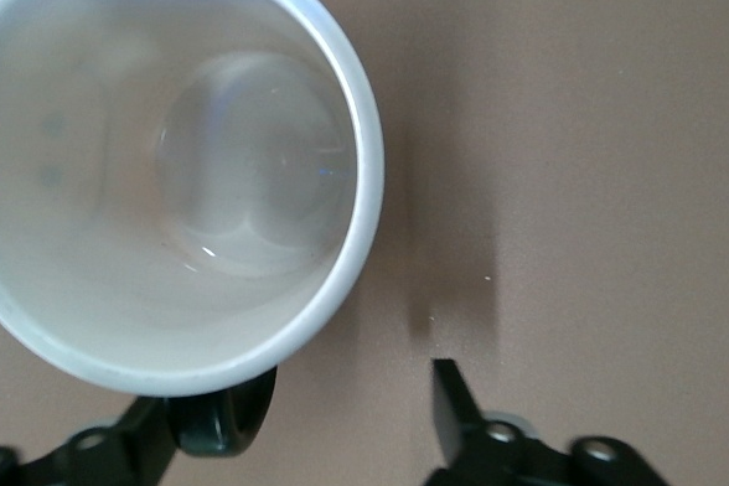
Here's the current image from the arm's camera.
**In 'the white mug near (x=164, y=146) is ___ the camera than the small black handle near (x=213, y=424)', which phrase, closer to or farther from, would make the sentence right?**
Farther from.

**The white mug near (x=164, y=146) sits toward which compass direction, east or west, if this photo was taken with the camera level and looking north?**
West.

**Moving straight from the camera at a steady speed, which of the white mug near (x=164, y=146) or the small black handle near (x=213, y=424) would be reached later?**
The white mug.

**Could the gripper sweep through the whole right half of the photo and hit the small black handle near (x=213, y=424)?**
No.

